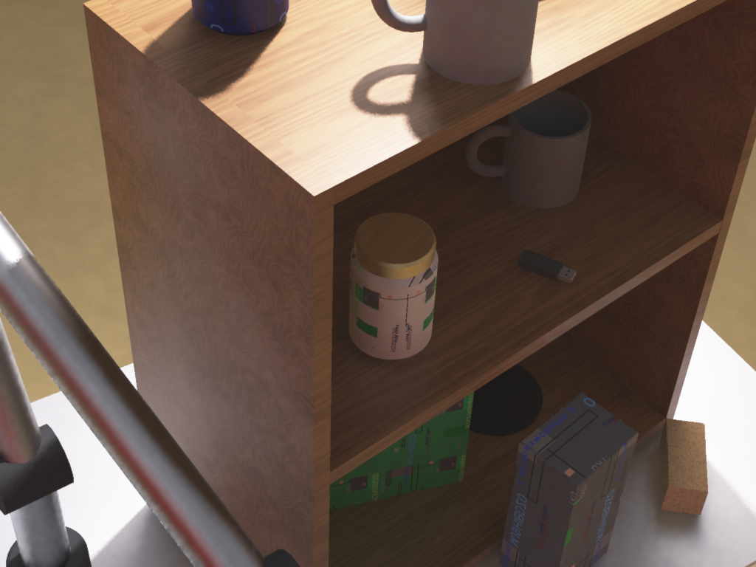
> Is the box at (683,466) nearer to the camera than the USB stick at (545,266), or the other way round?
the USB stick
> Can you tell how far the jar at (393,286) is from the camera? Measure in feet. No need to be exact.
roughly 3 ft
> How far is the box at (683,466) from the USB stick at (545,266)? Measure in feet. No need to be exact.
roughly 1 ft
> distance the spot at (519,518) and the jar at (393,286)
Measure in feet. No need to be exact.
roughly 1 ft
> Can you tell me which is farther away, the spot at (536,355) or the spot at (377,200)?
the spot at (536,355)
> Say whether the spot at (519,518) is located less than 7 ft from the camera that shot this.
yes
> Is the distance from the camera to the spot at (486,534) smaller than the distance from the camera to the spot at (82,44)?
yes
